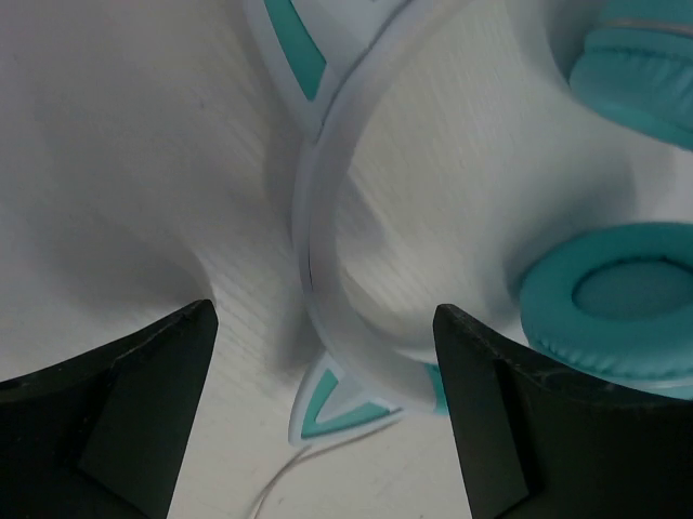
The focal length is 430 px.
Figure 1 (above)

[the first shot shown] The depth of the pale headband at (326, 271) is 15.4cm.
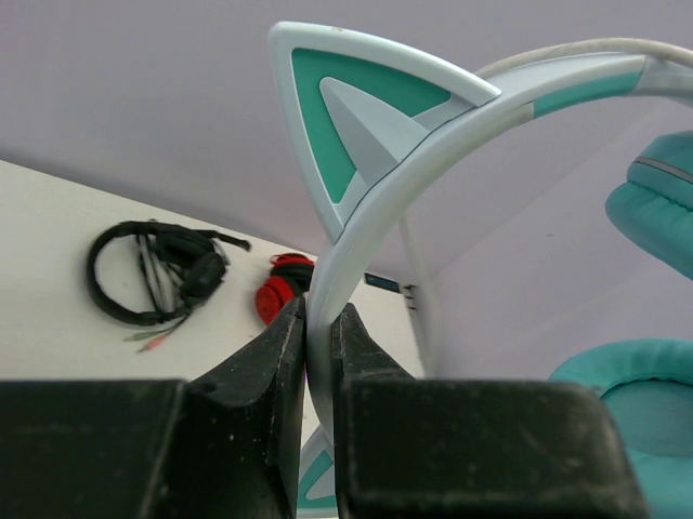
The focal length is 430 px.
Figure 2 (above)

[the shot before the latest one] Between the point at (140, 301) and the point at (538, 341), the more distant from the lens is the point at (538, 341).
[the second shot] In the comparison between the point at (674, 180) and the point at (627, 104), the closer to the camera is the point at (674, 180).
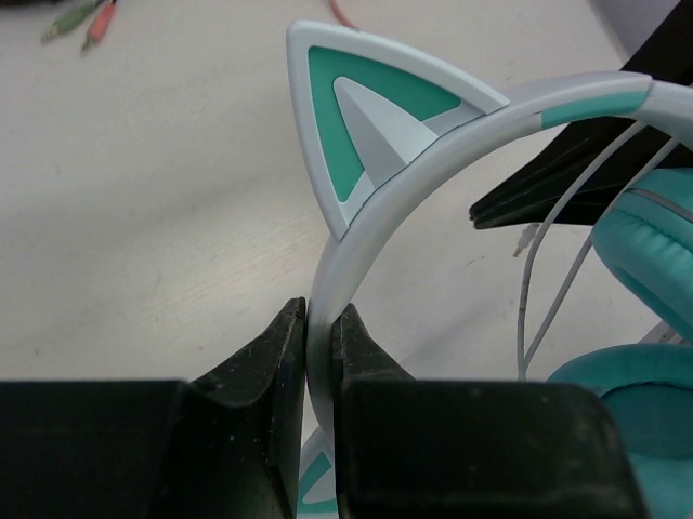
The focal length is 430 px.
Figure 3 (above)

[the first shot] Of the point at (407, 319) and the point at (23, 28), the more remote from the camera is the point at (407, 319).
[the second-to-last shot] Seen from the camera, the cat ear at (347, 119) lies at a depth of 10.4cm.
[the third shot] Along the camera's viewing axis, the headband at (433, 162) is 10.4cm out.
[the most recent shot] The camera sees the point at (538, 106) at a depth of 9.7cm.
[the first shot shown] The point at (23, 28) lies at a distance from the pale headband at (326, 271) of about 10.7cm.
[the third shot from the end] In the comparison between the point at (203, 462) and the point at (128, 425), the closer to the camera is the point at (128, 425).
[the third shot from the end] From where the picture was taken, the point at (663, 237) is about 17.3cm away.
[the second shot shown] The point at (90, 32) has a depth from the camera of 50.7cm.
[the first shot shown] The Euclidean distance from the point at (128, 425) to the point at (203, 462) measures 11.3cm.
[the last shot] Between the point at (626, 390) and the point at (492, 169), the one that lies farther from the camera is the point at (492, 169).
